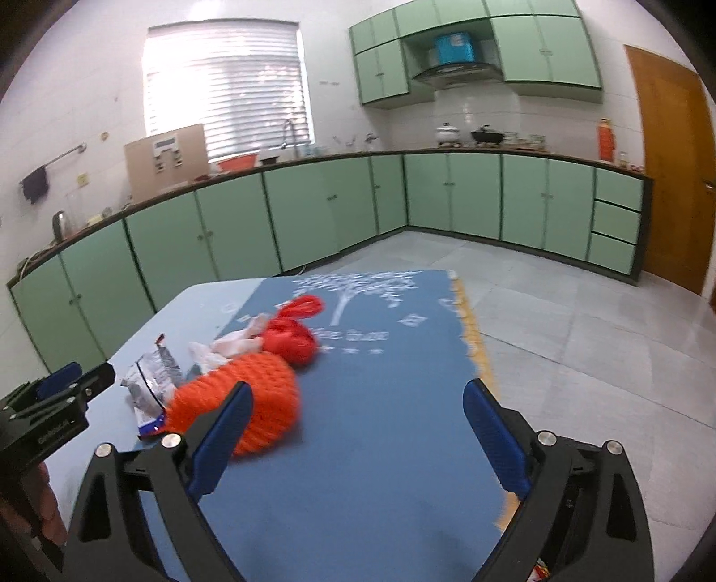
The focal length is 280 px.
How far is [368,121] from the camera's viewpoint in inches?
99.01

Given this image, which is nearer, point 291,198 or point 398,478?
point 398,478

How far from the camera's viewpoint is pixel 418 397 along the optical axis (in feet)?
0.756

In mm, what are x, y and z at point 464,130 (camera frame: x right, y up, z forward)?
(1042, 1721, 2166)

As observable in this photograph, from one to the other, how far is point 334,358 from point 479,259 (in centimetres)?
180.9

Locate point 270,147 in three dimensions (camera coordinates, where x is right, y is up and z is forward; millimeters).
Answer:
(-736, 1319, 1953)

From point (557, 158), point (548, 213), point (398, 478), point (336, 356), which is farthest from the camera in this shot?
point (548, 213)

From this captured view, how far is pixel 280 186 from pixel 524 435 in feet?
5.941

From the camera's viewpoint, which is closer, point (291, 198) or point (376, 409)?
point (376, 409)

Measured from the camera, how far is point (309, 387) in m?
0.255

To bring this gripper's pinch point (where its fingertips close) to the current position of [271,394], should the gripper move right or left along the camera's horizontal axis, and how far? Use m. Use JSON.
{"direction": "left", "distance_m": 0.063}

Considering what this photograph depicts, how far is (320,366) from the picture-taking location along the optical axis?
0.917 feet

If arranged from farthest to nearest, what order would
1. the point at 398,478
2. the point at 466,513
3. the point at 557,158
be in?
the point at 557,158 → the point at 398,478 → the point at 466,513

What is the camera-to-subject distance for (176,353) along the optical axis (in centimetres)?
32.6

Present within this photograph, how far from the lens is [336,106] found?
2213 mm

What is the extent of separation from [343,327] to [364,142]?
283.1 centimetres

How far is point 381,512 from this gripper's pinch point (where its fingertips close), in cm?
10.2

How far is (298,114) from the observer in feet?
6.550

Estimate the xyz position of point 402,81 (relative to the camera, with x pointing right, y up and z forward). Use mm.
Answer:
(418, 2096, 1925)

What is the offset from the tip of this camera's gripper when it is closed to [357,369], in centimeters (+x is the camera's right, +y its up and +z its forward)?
(-0.2, -2.8, 14.1)

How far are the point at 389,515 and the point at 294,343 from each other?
180 millimetres

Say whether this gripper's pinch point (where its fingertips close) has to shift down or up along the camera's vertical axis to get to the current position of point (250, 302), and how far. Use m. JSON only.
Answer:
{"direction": "up", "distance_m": 0.041}

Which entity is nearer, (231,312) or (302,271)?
(231,312)

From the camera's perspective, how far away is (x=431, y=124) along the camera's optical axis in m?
2.379

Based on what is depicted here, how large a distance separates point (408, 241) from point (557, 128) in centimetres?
177.9

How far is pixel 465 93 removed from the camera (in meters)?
1.940

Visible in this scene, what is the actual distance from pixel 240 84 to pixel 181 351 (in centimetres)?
232.9
